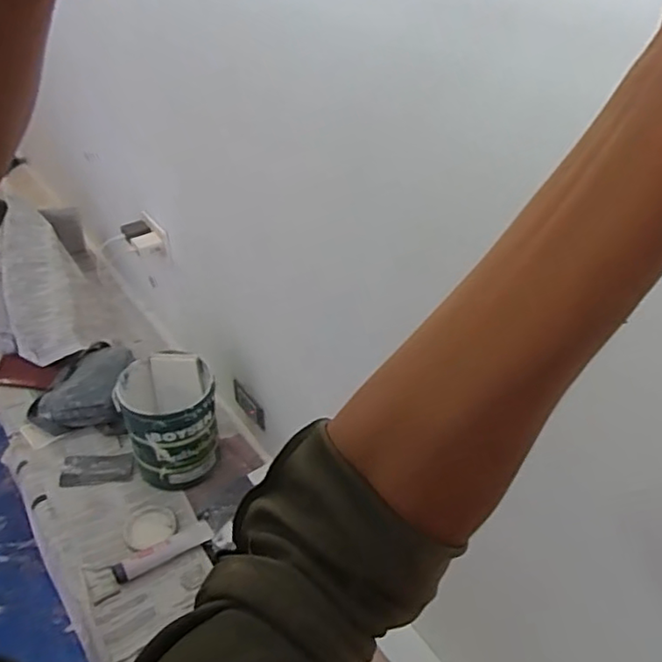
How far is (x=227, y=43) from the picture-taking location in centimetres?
129.6

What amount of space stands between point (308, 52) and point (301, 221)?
1.247ft

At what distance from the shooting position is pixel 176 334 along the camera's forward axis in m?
1.601

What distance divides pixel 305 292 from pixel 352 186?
28.7cm

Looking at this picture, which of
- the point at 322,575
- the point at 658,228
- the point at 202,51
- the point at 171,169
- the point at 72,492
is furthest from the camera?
the point at 171,169

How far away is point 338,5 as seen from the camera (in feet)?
3.871

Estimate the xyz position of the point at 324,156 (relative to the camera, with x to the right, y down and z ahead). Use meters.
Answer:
(-0.015, -0.404, 1.409)

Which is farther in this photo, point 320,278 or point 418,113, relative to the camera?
point 320,278

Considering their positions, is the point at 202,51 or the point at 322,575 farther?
the point at 202,51

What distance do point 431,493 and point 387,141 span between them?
1220mm

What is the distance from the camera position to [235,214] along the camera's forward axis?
1508mm

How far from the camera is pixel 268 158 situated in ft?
4.721

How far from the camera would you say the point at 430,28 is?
1.166 m

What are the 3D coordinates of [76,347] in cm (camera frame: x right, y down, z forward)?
(-57.4, 3.7, 137.2)

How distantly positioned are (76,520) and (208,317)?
617 mm

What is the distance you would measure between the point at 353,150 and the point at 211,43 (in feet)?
1.238

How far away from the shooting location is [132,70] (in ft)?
4.556

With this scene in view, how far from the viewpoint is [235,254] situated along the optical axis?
1540 mm

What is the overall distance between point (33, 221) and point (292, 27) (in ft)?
2.682

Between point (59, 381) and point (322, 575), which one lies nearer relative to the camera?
point (322, 575)

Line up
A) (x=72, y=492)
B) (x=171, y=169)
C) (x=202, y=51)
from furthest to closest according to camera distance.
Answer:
(x=171, y=169) > (x=202, y=51) > (x=72, y=492)

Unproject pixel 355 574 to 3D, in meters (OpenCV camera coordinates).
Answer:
(0.010, 0.098, 0.245)

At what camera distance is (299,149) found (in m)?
1.415
